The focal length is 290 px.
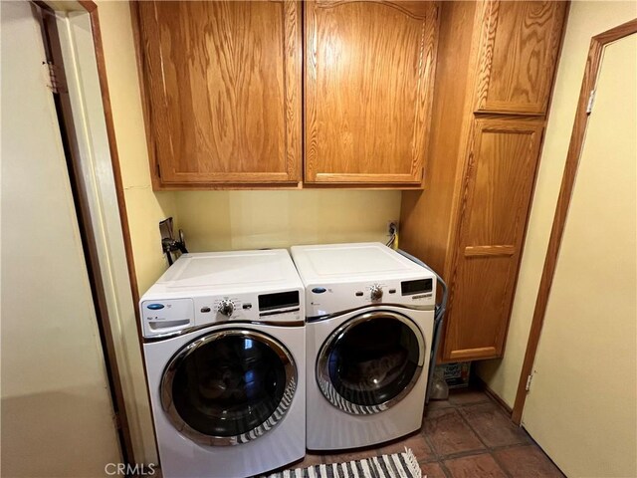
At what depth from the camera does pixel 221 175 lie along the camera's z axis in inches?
55.0

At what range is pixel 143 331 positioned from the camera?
1.07 m

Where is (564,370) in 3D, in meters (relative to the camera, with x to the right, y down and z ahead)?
(1.14, 0.61, 1.33)

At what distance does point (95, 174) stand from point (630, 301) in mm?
2015

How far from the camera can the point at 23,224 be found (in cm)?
81

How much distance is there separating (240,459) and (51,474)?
2.21 ft

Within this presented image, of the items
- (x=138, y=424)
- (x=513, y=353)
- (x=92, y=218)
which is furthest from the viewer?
(x=513, y=353)

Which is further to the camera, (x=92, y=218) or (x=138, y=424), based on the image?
(x=138, y=424)

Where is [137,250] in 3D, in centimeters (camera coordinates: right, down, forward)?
(-75, 5, 120)

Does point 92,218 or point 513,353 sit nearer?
point 92,218

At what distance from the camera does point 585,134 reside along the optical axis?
3.92 ft

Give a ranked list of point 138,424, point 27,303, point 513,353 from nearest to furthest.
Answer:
point 27,303
point 138,424
point 513,353

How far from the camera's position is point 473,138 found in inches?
51.8

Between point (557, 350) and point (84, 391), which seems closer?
point (84, 391)

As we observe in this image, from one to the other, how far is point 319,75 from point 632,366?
5.69 feet

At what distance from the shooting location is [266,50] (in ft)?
4.26

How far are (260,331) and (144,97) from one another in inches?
44.5

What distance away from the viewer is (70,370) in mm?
993

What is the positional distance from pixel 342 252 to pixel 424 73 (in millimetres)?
1020

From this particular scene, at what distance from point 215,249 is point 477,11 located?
174 cm

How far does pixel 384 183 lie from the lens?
1566 millimetres

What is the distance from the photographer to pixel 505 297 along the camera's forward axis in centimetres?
158

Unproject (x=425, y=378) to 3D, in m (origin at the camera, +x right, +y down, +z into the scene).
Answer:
(0.55, 0.72, 1.47)
